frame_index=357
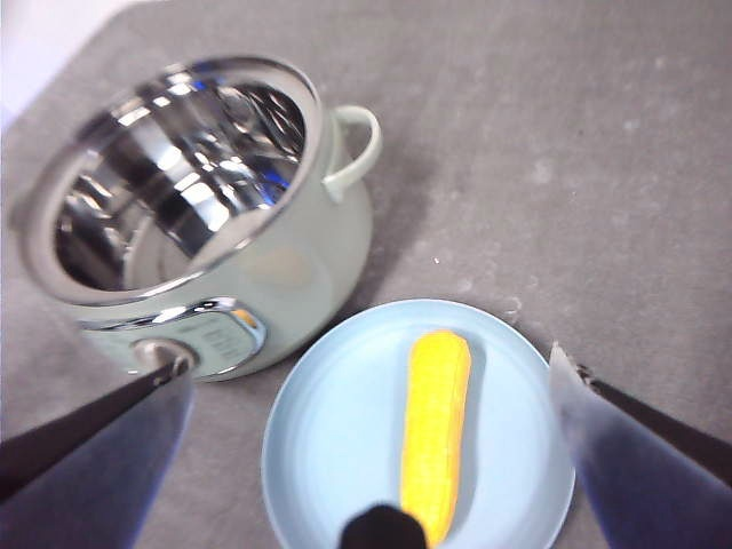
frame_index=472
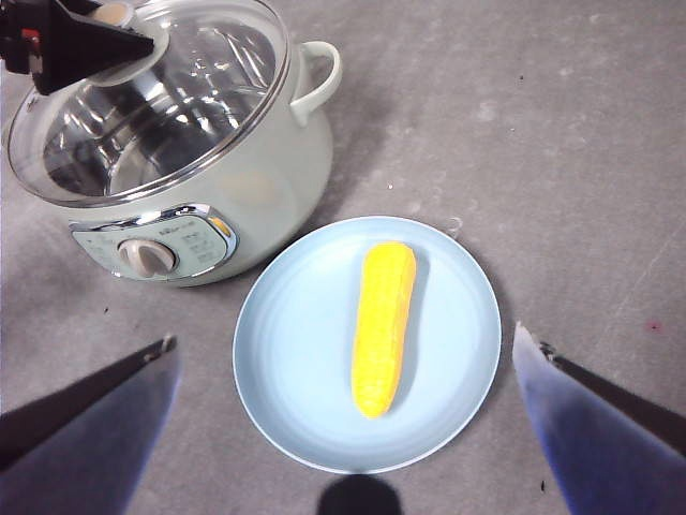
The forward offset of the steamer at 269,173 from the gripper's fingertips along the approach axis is 24.3 cm.
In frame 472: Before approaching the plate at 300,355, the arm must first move 3.9 cm to the left and 13.6 cm down.
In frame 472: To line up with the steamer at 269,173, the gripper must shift left.
